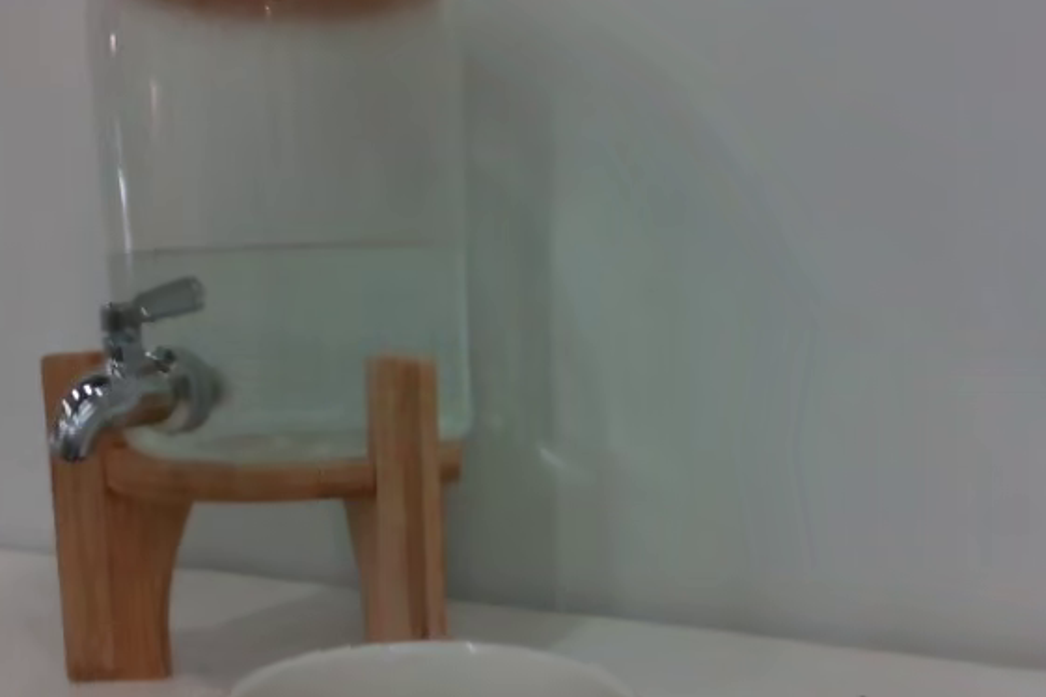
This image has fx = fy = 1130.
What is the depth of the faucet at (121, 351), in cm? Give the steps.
Physical size: about 4.5 cm
Opposite edges: (109, 304), (141, 425)
Apparent size = sqrt((141 - 109)^2 + (425 - 304)^2) = 125 px
Depth = focal length * physical size / apparent size = 1130 * 4.5 / 125 = 40.7 cm
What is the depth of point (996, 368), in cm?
47.8
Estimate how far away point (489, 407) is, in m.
0.59
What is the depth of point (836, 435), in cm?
51.0
